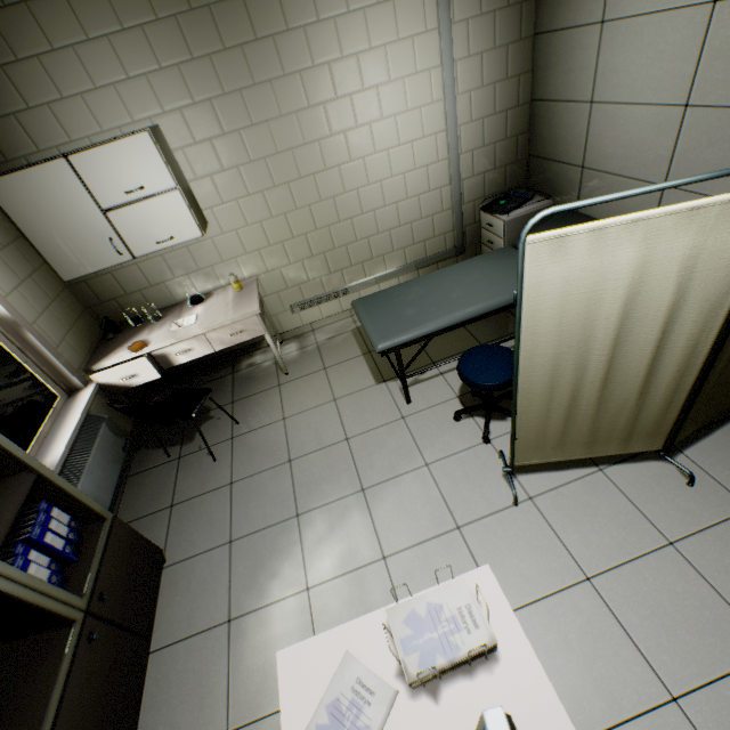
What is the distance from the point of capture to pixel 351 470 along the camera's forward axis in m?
2.80

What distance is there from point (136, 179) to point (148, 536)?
271 centimetres

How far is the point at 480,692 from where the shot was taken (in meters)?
1.08

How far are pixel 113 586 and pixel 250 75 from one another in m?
3.68

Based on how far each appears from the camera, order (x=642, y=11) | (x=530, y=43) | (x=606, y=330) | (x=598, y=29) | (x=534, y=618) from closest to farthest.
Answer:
(x=606, y=330) → (x=534, y=618) → (x=642, y=11) → (x=598, y=29) → (x=530, y=43)

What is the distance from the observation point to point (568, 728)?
3.24 feet

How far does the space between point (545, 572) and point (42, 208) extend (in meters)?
4.16

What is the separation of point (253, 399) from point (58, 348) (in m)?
1.65

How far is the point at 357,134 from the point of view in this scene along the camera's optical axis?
3348 millimetres

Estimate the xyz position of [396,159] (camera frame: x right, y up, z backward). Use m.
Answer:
(0.31, 2.01, -3.56)

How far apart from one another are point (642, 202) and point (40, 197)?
14.9 feet

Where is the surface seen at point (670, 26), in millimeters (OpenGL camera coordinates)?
(1894, 2099, -2266)

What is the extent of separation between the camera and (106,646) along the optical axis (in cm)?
185

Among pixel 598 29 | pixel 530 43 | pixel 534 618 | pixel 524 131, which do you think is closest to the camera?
pixel 534 618

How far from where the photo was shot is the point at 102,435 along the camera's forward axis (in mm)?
3008

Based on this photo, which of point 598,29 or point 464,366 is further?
point 598,29

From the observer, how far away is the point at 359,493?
2637mm

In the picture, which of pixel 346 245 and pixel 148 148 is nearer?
pixel 148 148

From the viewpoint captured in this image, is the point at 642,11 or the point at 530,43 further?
the point at 530,43

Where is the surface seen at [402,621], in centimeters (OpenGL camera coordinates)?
(12, -82, -117)

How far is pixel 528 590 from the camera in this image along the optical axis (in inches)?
77.6

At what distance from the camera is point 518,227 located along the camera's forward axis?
141 inches

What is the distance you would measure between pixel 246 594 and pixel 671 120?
13.7 ft
